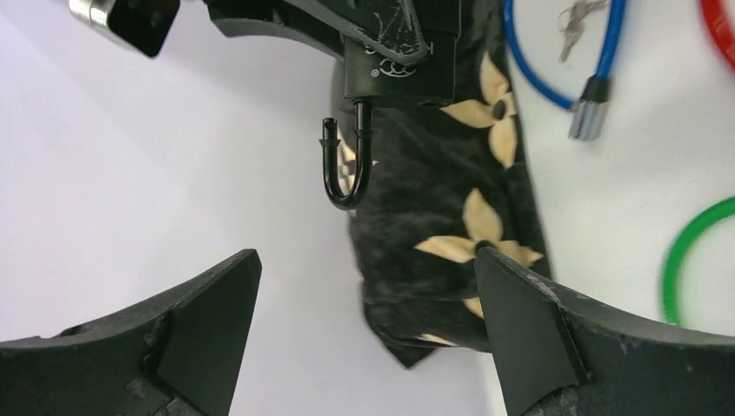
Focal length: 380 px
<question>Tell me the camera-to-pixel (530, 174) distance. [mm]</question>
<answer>about 489 mm</answer>
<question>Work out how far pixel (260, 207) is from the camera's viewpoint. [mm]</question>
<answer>about 738 mm</answer>
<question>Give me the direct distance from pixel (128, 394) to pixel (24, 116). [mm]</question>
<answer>about 893 mm</answer>
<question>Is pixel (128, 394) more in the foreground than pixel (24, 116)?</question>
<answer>yes</answer>
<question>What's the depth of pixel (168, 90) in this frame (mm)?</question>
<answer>about 744 mm</answer>
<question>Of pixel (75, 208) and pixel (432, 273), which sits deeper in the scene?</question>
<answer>pixel (75, 208)</answer>
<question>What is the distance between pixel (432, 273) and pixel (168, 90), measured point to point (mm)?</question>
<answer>about 640 mm</answer>
